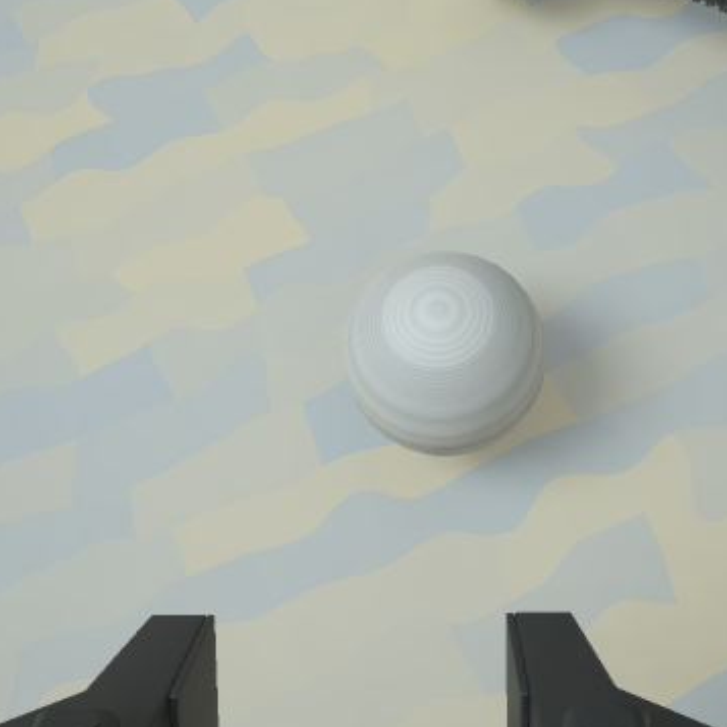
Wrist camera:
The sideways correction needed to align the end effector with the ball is 0.010 metres right.
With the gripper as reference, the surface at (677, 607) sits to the right.
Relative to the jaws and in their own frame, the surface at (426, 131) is 0.007 metres right, 0.062 metres up and 0.143 metres forward.
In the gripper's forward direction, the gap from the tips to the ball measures 0.069 metres.
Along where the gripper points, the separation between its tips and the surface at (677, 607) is 0.077 metres.
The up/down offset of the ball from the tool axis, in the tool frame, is 0.021 metres up.
